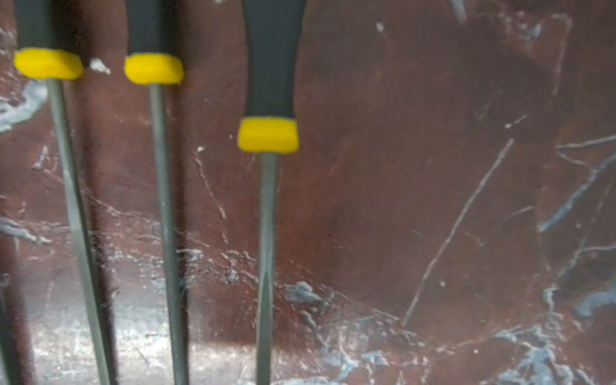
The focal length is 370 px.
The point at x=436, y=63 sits 11.4 centimetres from the camera.
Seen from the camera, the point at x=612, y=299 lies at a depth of 13.1 centimetres.
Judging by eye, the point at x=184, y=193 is 10.9 centimetres from the camera.
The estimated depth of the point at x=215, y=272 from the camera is 11.4 centimetres.
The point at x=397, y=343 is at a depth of 12.4 centimetres.
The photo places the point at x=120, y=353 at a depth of 11.3 centimetres.
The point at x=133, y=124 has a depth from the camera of 10.5 centimetres.
